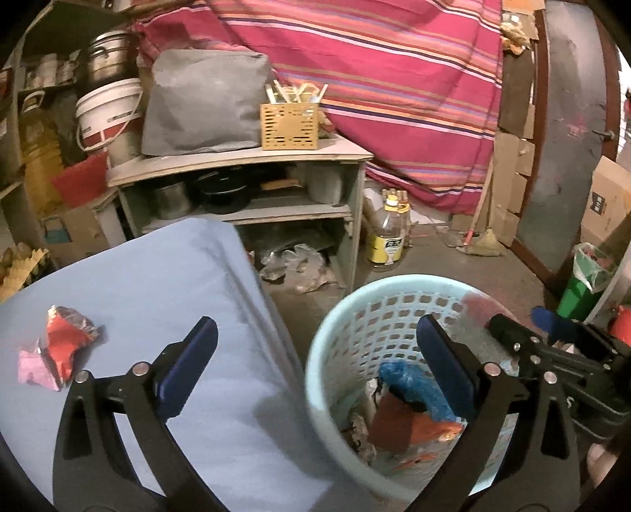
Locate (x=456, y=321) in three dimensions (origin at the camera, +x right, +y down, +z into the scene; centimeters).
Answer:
(18.8, 9.3, 27.4)

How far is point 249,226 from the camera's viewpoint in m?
0.942

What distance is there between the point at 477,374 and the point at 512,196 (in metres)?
1.634

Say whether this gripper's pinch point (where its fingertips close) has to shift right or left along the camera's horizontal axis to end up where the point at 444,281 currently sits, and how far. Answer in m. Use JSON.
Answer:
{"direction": "right", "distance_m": 0.158}

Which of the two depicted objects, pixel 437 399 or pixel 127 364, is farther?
pixel 437 399

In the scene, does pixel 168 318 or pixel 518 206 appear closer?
pixel 168 318

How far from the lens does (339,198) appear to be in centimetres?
74.4

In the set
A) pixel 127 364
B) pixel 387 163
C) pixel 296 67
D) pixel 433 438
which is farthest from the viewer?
pixel 387 163

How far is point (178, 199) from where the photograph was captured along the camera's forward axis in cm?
70.1

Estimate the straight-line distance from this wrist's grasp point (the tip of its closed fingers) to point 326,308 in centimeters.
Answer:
78.9

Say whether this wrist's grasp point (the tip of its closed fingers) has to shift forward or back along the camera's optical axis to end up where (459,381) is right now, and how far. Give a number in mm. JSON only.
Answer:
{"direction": "back", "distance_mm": 65}

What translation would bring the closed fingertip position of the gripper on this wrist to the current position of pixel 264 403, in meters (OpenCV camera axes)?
(-0.042, 0.089, 0.037)

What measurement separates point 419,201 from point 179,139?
3.873 ft

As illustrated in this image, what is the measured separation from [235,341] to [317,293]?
0.739 meters

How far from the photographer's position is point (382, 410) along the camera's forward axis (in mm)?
270

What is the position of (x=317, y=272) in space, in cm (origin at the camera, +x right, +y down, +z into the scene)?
(0.9, 8.0, 92.7)

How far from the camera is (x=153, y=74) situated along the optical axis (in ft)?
1.571

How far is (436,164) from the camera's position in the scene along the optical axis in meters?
1.060

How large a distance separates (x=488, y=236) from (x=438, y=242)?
0.324 m

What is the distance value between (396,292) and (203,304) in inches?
8.83

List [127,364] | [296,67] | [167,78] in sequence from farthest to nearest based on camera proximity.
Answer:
[296,67] > [167,78] > [127,364]

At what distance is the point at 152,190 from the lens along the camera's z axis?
0.673 m

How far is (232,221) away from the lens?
0.718 m

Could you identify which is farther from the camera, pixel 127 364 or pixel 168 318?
pixel 168 318

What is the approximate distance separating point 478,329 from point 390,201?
76.9 centimetres

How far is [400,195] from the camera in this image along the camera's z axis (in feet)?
3.284

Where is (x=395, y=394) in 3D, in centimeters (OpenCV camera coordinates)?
(11.5, 20.5, 29.0)
